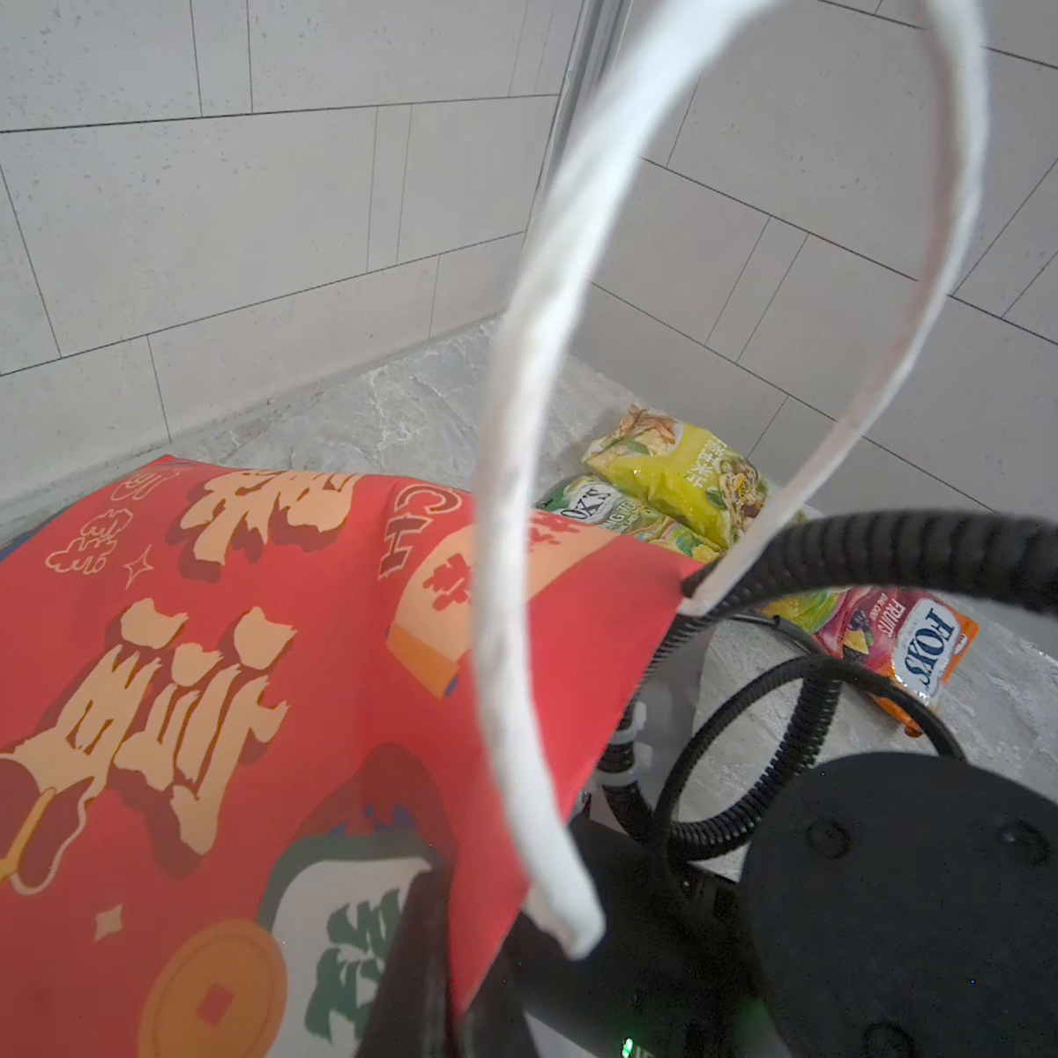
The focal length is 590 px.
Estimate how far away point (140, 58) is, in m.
0.340
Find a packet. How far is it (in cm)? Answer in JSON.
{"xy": [584, 501], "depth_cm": 48.7}
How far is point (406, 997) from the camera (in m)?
0.069
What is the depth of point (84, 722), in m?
0.182
